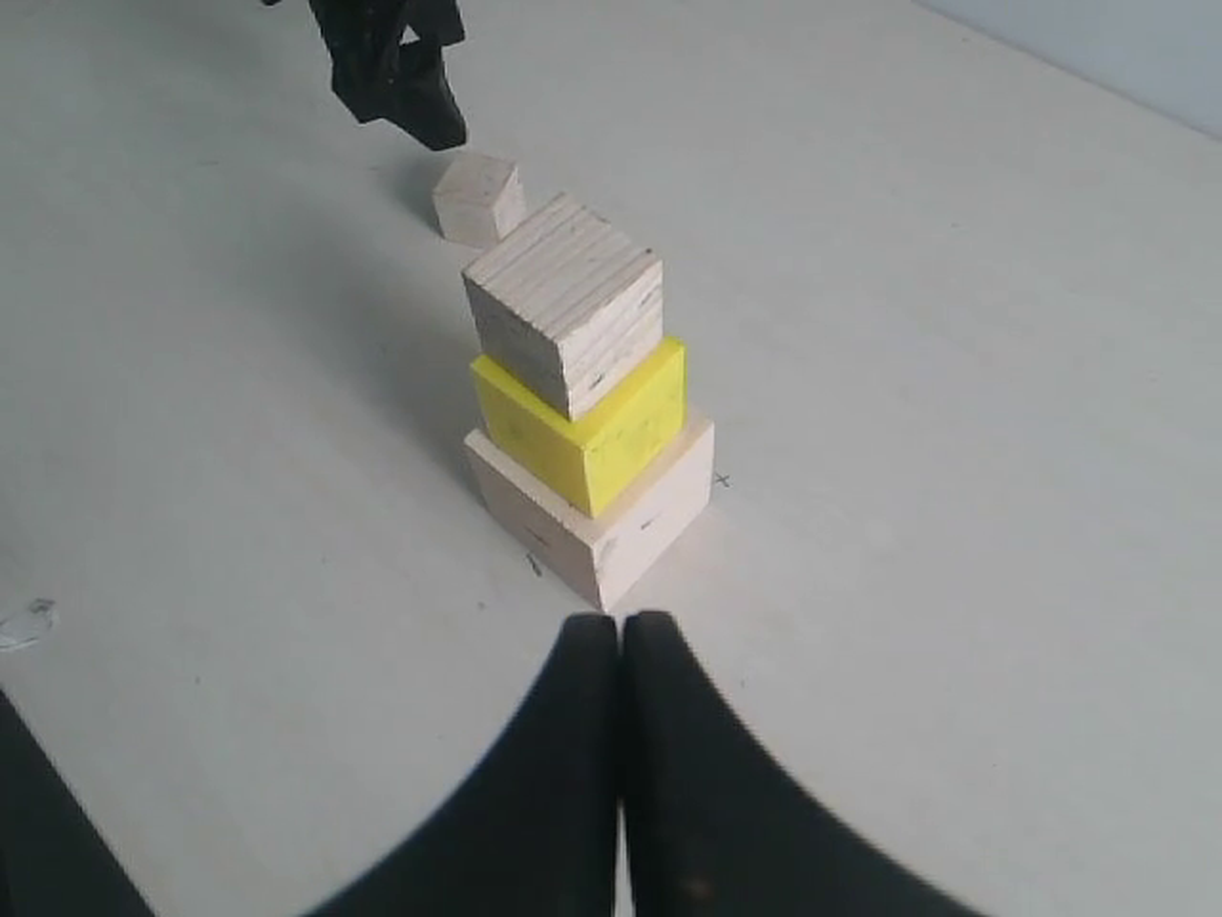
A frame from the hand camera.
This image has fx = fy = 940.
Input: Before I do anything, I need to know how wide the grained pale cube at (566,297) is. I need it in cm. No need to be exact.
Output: 7cm
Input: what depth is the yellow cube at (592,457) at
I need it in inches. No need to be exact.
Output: 14in
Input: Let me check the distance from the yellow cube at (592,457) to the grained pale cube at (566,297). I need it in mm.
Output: 69mm
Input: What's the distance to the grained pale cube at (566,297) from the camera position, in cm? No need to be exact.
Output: 32cm
